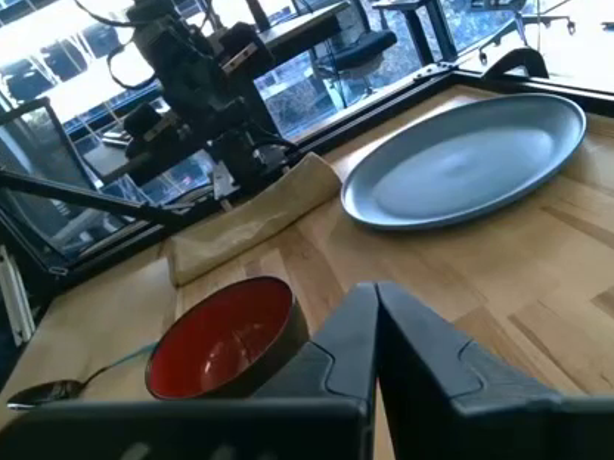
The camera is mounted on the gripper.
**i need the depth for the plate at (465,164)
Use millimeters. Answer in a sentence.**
The camera's distance to the plate at (465,164) comes out to 536 millimeters.

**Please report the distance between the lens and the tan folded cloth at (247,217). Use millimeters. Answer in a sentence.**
The image puts the tan folded cloth at (247,217) at a depth of 665 millimeters.

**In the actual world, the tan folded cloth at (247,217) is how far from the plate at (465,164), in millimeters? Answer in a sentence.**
The Euclidean distance from the tan folded cloth at (247,217) to the plate at (465,164) measures 297 millimeters.

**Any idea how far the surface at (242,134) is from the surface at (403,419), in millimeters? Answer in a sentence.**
The surface at (242,134) and the surface at (403,419) sit about 669 millimeters from each other.

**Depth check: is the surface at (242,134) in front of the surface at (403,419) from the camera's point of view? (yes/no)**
no

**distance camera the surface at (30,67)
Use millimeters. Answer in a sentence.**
Seen from the camera, the surface at (30,67) lies at a depth of 3170 millimeters.

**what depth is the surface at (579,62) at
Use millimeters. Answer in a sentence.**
The range from the camera to the surface at (579,62) is 3079 millimeters.

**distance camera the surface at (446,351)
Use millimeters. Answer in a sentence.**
Measured from the camera, the surface at (446,351) is 71 millimeters away.

